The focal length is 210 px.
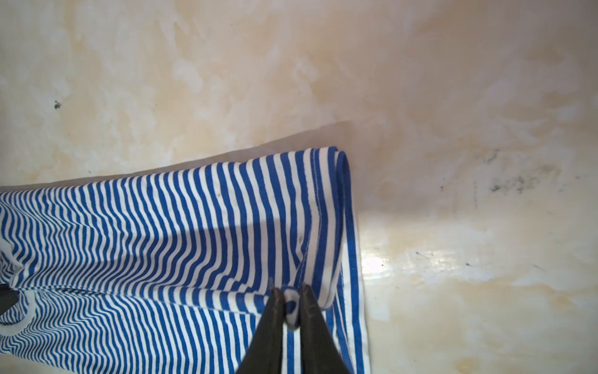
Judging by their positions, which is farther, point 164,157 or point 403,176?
point 164,157

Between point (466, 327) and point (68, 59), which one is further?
point (68, 59)

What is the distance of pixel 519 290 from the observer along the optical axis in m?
0.11

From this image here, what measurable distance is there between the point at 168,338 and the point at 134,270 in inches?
2.52

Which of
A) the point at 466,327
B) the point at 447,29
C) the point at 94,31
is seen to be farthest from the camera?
the point at 94,31

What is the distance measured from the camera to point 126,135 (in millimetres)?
167

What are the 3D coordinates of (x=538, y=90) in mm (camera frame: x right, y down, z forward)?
(111, -38, 94)

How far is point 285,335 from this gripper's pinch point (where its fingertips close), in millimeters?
62

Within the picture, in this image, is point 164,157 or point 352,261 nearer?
point 352,261

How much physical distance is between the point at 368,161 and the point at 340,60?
0.05m

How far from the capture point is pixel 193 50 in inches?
5.42

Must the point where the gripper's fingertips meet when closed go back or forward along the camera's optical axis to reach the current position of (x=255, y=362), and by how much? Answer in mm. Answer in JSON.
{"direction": "back", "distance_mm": 37}

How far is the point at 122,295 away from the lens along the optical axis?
0.18m

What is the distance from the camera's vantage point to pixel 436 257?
11.8cm

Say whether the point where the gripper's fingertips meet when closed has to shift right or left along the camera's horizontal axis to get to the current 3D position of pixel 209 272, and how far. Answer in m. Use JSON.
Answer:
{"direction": "left", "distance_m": 0.063}

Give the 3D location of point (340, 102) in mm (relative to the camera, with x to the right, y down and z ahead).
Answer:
(27, -42, 118)

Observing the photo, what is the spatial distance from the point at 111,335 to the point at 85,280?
0.187ft

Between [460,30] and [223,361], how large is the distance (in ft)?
0.83

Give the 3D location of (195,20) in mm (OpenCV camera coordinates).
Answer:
(-62, -96, 134)

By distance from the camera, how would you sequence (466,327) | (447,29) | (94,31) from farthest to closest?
(94,31), (466,327), (447,29)

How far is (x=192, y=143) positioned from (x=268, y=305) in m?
0.12

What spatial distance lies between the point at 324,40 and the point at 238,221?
11.7cm

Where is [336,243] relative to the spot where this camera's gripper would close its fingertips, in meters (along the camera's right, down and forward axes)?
(0.024, -0.018, 0.023)

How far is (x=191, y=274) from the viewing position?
6.35 inches

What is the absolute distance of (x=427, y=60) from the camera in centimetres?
10.4

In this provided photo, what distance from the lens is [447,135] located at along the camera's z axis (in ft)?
0.35

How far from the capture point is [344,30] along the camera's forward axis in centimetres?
11.2
